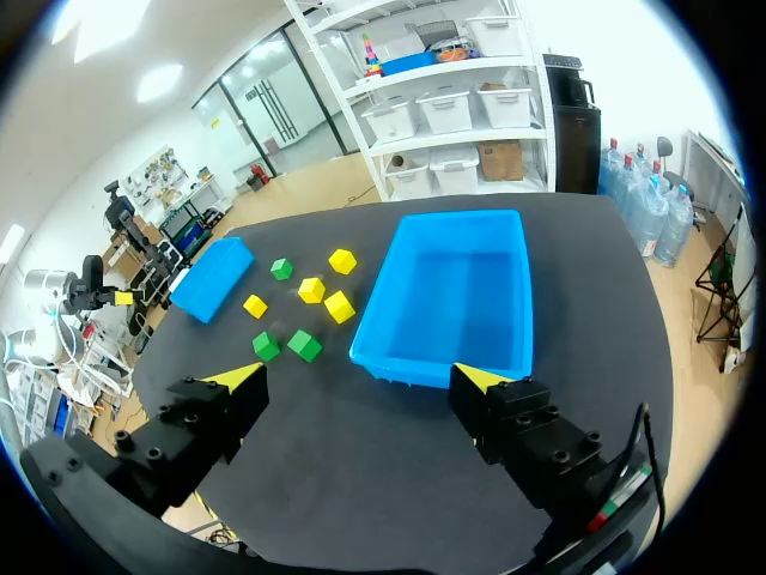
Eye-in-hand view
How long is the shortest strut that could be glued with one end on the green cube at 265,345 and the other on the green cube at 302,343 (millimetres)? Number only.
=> 41
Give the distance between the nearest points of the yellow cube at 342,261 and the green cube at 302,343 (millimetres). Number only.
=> 128
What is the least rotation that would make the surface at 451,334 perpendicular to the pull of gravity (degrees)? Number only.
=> 2
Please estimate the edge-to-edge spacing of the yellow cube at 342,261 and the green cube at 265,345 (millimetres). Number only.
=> 156
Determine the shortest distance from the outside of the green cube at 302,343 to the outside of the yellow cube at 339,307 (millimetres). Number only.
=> 42
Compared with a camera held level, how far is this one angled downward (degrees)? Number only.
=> 46
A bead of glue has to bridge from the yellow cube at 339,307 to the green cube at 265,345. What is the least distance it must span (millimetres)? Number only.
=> 101
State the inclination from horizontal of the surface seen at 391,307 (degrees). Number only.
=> 88
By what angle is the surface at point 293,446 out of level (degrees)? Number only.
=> 0
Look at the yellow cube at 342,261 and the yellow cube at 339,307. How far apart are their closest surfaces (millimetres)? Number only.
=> 68
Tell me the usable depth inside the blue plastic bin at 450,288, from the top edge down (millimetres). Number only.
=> 71
